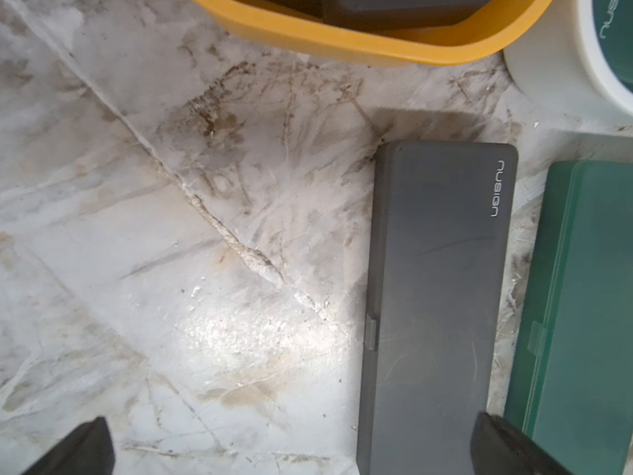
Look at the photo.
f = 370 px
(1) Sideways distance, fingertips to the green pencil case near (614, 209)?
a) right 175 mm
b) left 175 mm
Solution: a
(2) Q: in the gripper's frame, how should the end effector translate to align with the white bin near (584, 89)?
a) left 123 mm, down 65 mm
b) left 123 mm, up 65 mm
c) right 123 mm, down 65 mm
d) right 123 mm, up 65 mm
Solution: d
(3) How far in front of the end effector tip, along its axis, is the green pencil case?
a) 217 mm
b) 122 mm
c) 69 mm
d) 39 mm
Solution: b
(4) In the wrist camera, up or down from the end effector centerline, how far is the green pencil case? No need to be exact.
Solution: Up 5 mm
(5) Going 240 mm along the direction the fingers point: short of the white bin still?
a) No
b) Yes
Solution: a
